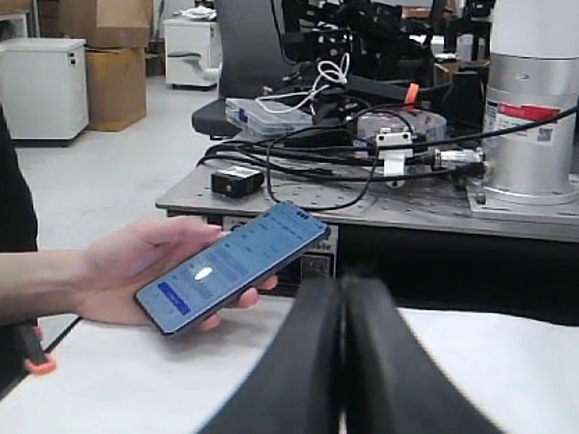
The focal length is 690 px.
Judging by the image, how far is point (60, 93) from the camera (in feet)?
11.644

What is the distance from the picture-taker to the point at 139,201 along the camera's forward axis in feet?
9.431

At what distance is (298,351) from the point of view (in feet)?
0.305

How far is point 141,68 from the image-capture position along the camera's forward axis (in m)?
4.184

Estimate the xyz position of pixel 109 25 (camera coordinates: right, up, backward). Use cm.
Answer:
(-104.7, 111.5, -399.4)

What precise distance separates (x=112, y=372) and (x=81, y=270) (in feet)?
0.269

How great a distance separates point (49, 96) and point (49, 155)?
30.2 centimetres

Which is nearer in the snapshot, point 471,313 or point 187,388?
point 187,388

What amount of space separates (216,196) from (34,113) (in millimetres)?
3134

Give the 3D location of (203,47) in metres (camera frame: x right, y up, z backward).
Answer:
(-0.603, 1.187, -4.781)

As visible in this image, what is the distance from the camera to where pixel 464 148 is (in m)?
0.732

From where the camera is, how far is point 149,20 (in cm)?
442.6

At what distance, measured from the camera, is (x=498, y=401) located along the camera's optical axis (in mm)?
489

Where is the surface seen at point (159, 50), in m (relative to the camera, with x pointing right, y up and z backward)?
(-1.034, 1.323, -5.441)

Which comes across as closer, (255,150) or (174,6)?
(255,150)

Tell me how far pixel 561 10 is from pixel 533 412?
374 millimetres

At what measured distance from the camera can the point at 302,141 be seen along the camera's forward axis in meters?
0.840

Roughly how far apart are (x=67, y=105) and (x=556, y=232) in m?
3.301

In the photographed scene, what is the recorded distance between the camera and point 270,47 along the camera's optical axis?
106.78 inches

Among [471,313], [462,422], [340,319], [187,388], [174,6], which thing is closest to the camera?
[462,422]

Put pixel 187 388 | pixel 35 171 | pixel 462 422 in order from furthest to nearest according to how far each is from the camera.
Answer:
pixel 35 171 > pixel 187 388 > pixel 462 422

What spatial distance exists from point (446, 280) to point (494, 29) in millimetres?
259
